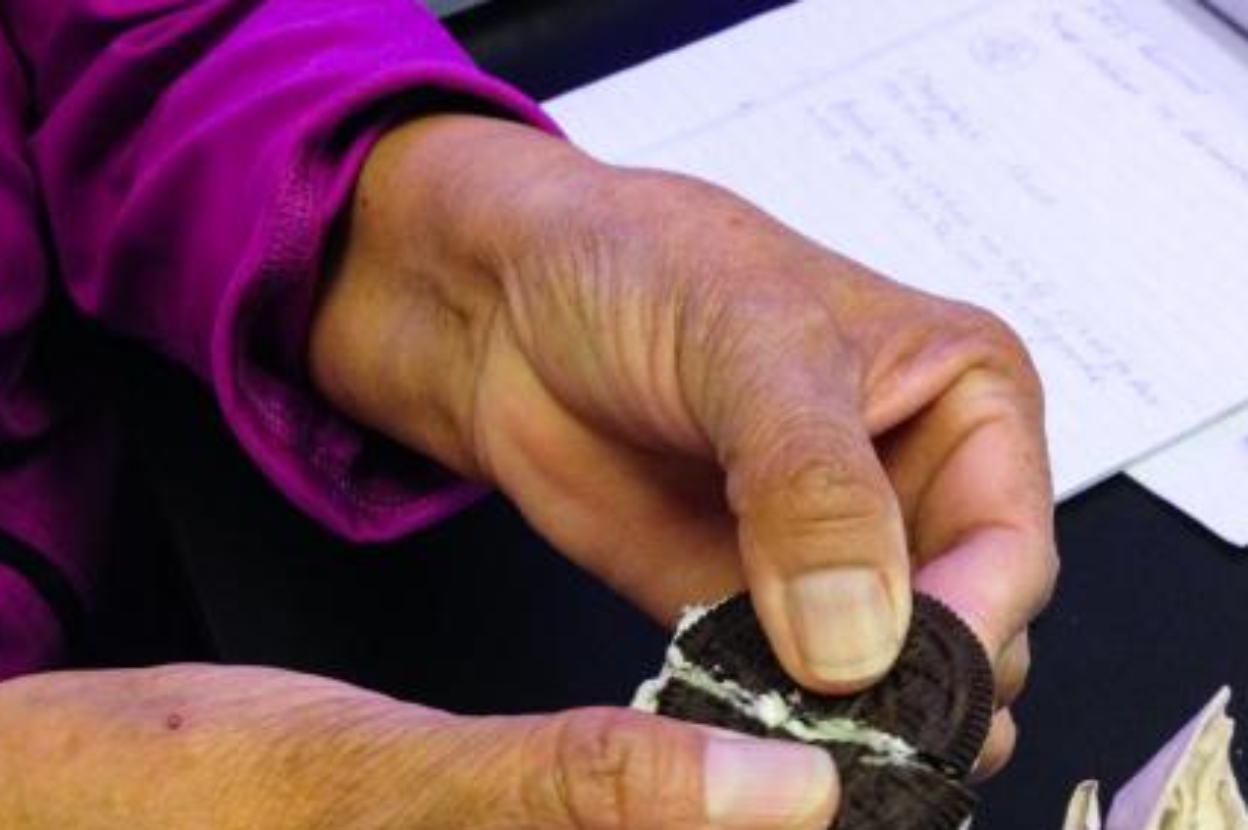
Find the real distance, not the image one, between the oreo cookie at (858, 731) and the surface at (298, 289). Answer in meters.
0.131 metres

Work out how far the oreo cookie at (858, 731) is from the camera's viewpoint. Answer in meters.
0.281 metres

Between the surface at (651, 257) and the surface at (69, 481), what's closest to the camera?
The surface at (651, 257)

What depth does the camera see the surface at (101, 825) at? Answer in meters.
0.273 metres

What's the camera depth reading for the surface at (298, 289)? Answer in meters.
0.357 metres

how far is the surface at (101, 825) from the surface at (69, 481) in real life
Answer in meters.
0.130 metres

